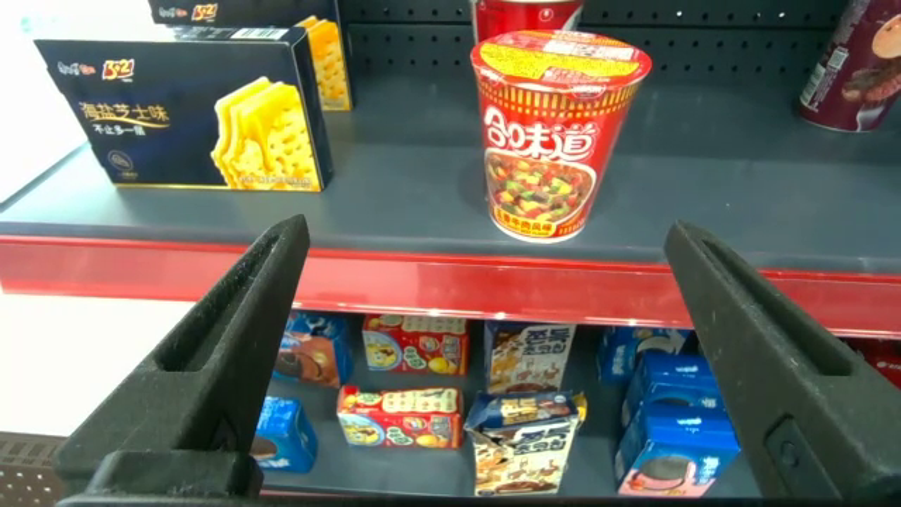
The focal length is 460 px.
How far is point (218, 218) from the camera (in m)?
0.30
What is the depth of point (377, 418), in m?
0.55
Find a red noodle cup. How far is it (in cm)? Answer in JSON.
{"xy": [561, 134], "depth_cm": 23.5}
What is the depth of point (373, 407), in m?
0.55
